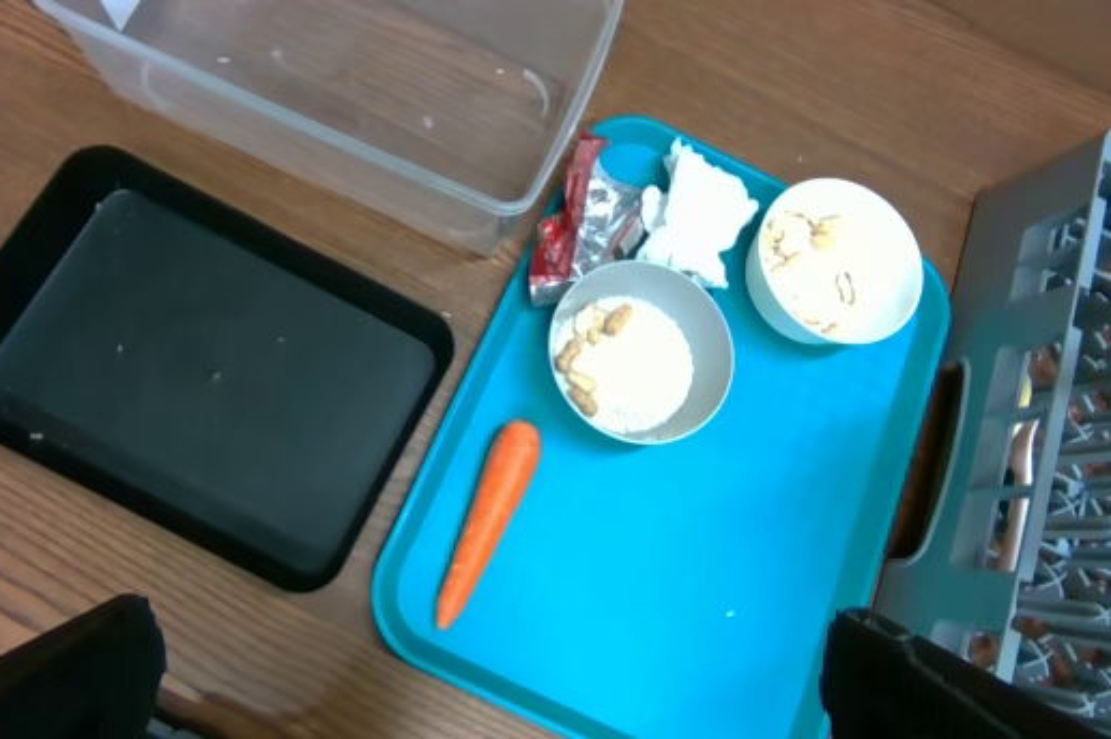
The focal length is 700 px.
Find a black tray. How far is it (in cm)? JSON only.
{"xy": [164, 351], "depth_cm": 44.6}
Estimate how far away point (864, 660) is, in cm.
8.6
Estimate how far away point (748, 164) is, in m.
0.512
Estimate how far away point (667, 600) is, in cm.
45.2
